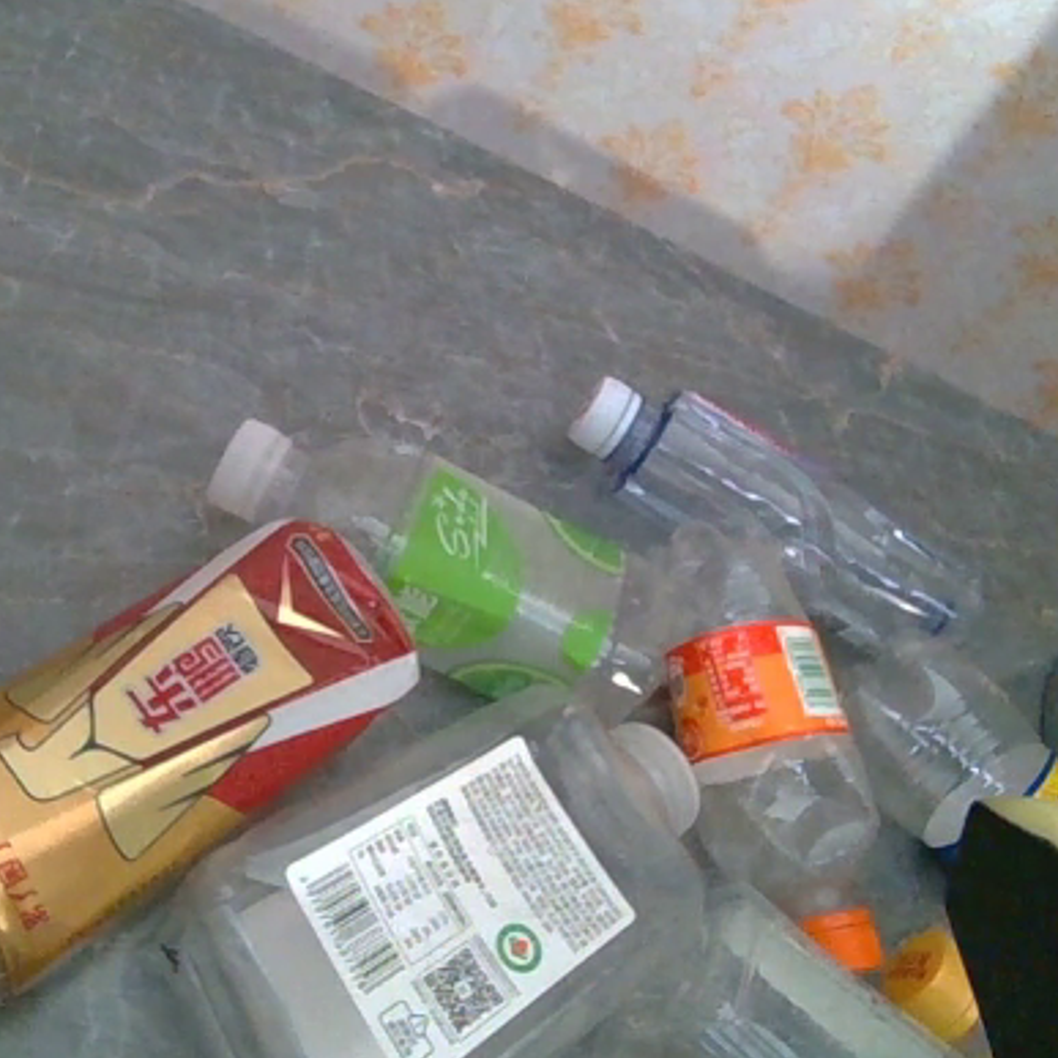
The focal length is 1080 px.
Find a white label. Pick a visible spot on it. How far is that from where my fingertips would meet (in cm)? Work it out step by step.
Where the fingertips would meet: at (421, 857), depth: about 9.4 cm
White label: at (455, 906), depth: about 28.2 cm
Forward = object depth - fingertip depth = 28.2 - 9.4 = 18.8 cm
Right of the fingertips: about 1.1 cm
Down from the fingertips: about 8.3 cm
Straight-line distance = sqrt(forward^2 + right^2 + down^2) = sqrt(18.8^2 + 1.1^2 + 8.3^2) = 20.6 cm
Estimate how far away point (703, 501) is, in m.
0.435
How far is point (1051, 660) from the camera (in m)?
0.517
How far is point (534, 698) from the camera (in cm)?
32.9
